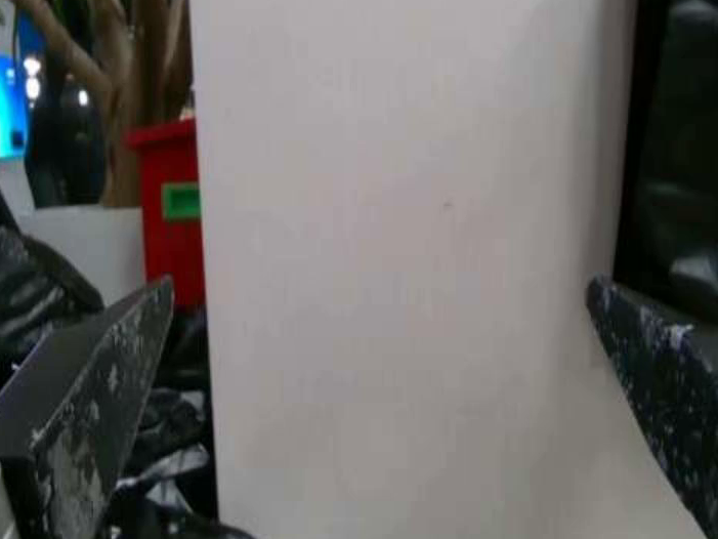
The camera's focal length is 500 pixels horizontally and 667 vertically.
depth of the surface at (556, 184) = 492 millimetres
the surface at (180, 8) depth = 922 millimetres
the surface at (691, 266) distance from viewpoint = 441 millimetres
